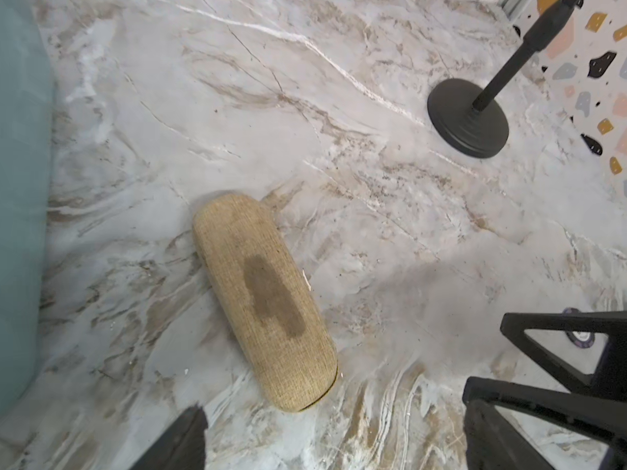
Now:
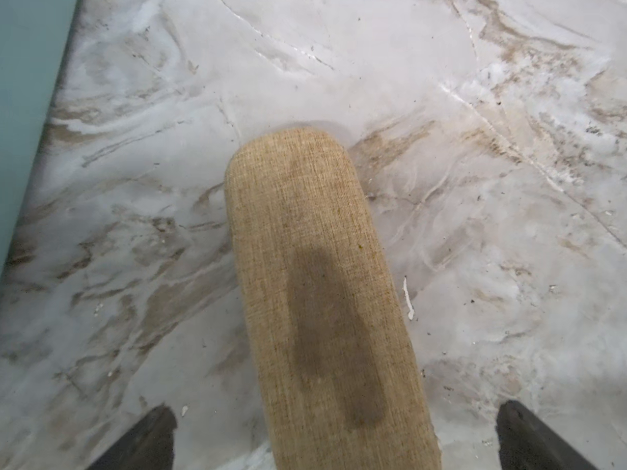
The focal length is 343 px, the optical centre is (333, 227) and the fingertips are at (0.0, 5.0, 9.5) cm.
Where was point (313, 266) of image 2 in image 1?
[256, 264]
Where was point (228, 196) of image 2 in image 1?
[197, 238]
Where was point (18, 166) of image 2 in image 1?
[32, 243]
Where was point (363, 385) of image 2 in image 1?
[292, 317]
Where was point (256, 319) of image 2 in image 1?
[229, 297]
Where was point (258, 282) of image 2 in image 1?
[227, 278]
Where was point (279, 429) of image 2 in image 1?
[253, 350]
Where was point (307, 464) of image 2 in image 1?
[271, 361]
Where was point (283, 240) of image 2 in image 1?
[236, 254]
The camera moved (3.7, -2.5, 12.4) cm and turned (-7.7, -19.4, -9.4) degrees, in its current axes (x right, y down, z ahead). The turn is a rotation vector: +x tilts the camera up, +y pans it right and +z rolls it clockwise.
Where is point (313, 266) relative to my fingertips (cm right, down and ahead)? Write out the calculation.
In image 1: (256, 264)
Lens distortion: small
Corrected for the turn = (256, 264) rotated by (7.7, 19.4, 9.4) degrees = (372, 214)
Shift in x = 372 - 313 = 59 px
Pixels from centre = 372 - 333 = 39 px
Depth = (focal length * move right - pixels from centre * move ahead) / shift = (343 * 3.7 - 39 * 12.4) / 59 = (1269.1 - 483.6) / 59 = 785.5 / 59 = 13.3 cm
Right of the camera = (x - centre x) * depth / focal length = (313 - 333) * 13.3 / 343 = -0.8 cm
Down from the camera = (y - centre y) * depth / focal length = (266 - 227) * 13.3 / 343 = 1.5 cm
From the fingertips = (right, down, depth) - fingertips = (-0.8, 1.5, 13.3) - (0.0, 5.0, 9.5) = (-0.8, -3.5, 3.8) cm
Between the fingers? no
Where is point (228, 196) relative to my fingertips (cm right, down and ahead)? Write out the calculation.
In image 1: (197, 238)
Lens distortion: small
Corrected for the turn = (197, 238) rotated by (7.7, 19.4, 9.4) degrees = (322, 181)
Shift in x = 322 - 228 = 94 px
Pixels from centre = 322 - 333 = -11 px
Depth = (focal length * move right - pixels from centre * move ahead) / shift = (343 * 3.7 - (-11) * 12.4) / 94 = (1269.1 - (-136.4)) / 94 = 1405.5 / 94 = 15.0 cm
Right of the camera = (x - centre x) * depth / focal length = (228 - 333) * 15.0 / 343 = -4.6 cm
Down from the camera = (y - centre y) * depth / focal length = (196 - 227) * 15.0 / 343 = -1.4 cm
From the fingertips = (right, down, depth) - fingertips = (-4.6, -1.4, 15.0) - (0.0, 5.0, 9.5) = (-4.6, -6.4, 5.5) cm
Between the fingers? no
